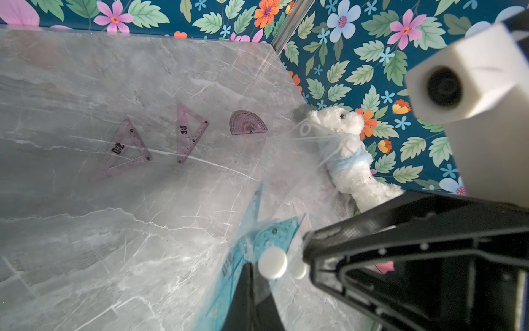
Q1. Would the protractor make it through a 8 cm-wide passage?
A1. Yes

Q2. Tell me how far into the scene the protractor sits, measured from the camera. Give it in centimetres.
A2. Approximately 42.1 cm

